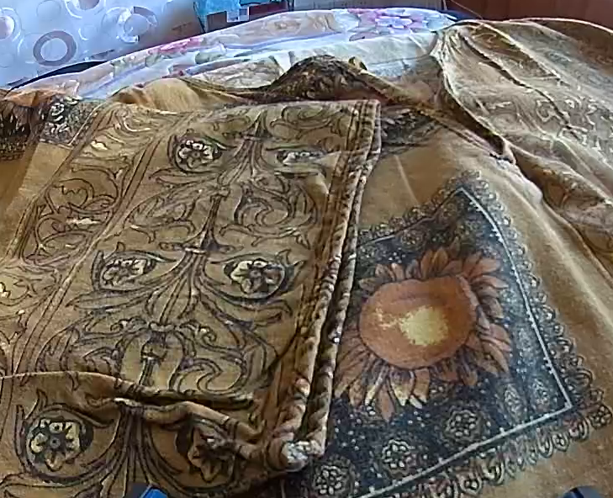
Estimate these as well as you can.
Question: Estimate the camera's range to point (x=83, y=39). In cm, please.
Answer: 167.0 centimetres

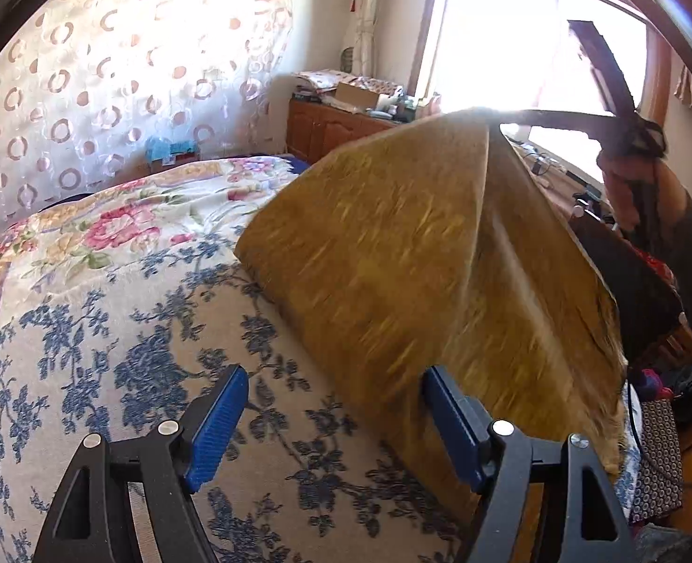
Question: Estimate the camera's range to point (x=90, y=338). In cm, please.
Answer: 13.8 centimetres

